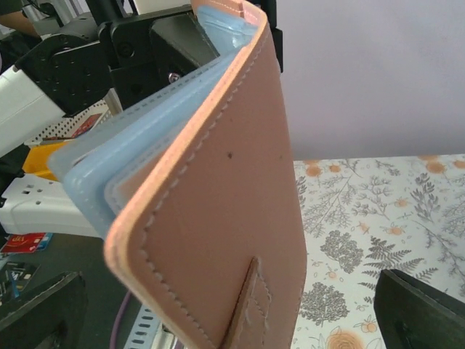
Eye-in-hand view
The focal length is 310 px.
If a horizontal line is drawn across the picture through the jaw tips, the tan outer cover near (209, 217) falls above it.
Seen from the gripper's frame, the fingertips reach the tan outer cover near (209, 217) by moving 0.5 centimetres to the left, 4.0 centimetres up and 2.2 centimetres back.
